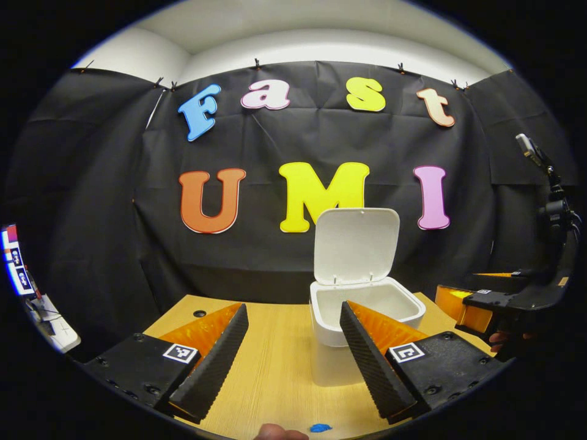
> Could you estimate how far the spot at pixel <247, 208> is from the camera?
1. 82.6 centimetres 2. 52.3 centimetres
1. 82.6 centimetres
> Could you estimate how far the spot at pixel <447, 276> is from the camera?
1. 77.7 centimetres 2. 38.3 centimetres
1. 77.7 centimetres
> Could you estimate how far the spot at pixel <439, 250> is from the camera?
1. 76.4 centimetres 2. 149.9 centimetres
1. 76.4 centimetres
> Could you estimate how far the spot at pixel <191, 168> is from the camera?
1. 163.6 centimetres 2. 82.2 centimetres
2. 82.2 centimetres
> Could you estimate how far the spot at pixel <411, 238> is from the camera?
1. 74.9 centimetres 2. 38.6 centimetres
1. 74.9 centimetres
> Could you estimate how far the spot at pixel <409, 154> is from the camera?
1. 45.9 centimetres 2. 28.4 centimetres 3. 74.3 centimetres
3. 74.3 centimetres
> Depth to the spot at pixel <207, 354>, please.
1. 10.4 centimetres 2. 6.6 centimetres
2. 6.6 centimetres
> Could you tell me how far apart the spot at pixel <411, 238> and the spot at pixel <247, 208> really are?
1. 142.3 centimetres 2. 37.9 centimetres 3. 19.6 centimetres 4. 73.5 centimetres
4. 73.5 centimetres
